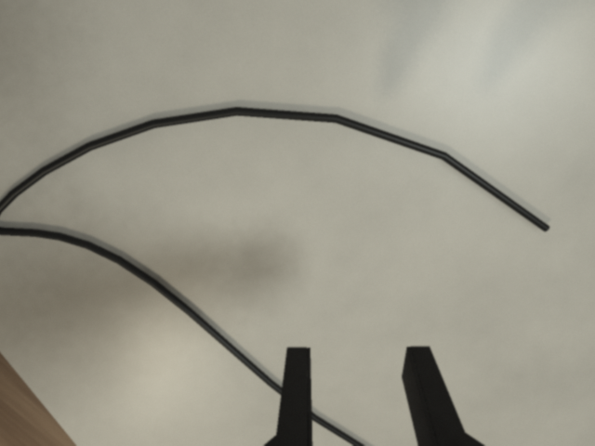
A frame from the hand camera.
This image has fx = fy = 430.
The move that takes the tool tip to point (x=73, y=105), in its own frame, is 0.117m left, 0.060m up and 0.091m forward.
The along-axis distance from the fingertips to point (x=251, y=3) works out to 0.100m.
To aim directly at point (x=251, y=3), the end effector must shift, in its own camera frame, up.
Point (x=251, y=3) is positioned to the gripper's left.
